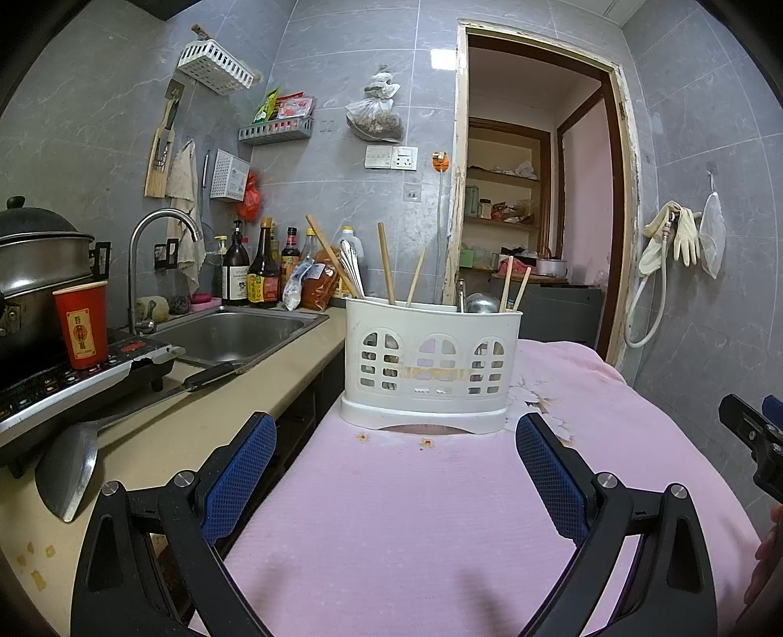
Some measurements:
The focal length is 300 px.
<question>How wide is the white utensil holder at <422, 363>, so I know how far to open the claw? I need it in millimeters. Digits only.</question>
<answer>118</answer>
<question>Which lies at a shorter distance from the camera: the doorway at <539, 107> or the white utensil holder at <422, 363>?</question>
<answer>white utensil holder</answer>
